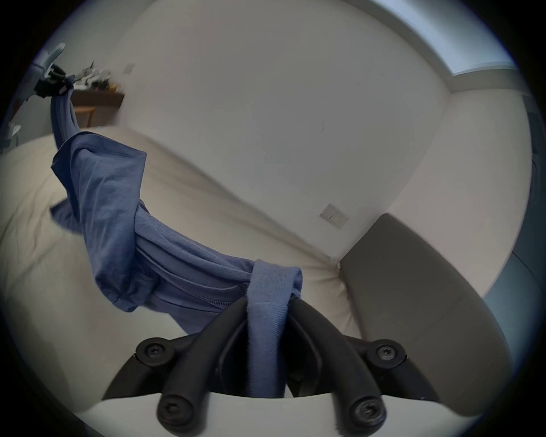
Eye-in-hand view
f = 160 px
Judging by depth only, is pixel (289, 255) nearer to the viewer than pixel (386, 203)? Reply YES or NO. YES
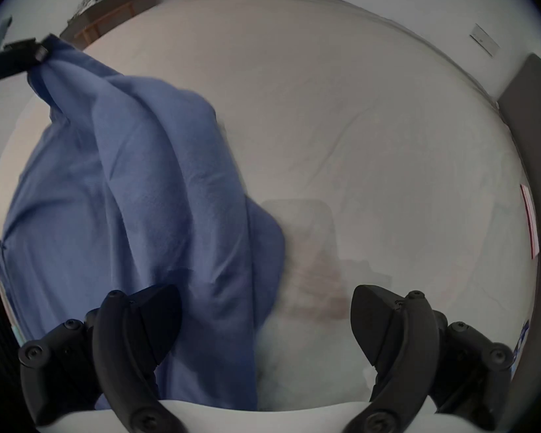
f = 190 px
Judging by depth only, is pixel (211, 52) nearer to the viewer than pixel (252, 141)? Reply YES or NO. NO
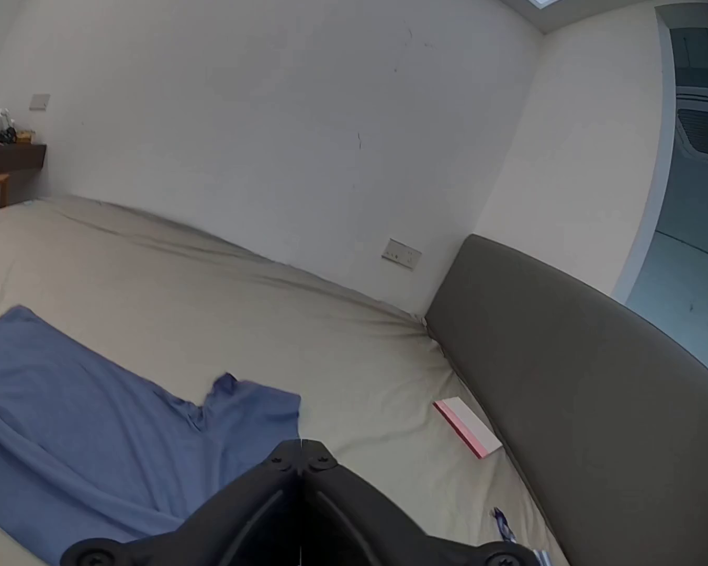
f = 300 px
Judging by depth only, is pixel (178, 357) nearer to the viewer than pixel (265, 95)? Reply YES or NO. YES
